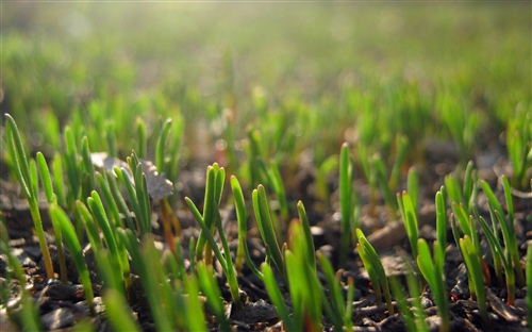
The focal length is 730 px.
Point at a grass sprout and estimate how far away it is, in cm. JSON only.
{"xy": [27, 186], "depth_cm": 21.2}
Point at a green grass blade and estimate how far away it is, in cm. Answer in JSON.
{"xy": [75, 251], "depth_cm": 19.0}
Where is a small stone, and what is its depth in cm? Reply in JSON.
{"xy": [255, 313], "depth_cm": 20.7}
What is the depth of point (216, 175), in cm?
20.1
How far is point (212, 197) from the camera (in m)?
0.202
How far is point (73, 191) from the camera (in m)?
0.232
